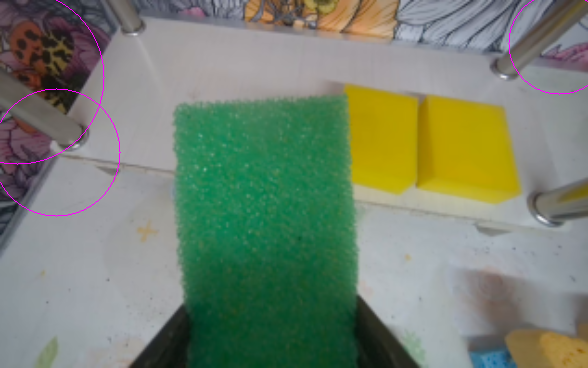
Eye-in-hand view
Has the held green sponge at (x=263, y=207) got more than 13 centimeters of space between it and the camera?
No.

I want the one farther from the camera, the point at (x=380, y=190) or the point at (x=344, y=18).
point at (x=344, y=18)

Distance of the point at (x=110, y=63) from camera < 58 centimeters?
Yes.

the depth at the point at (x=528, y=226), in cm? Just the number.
22.4

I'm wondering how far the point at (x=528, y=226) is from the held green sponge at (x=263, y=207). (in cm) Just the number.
25.9

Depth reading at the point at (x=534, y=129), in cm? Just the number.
26.3

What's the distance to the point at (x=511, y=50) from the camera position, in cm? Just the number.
27.3

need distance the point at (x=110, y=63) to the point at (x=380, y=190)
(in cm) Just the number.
33.3

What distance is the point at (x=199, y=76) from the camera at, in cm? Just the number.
25.9

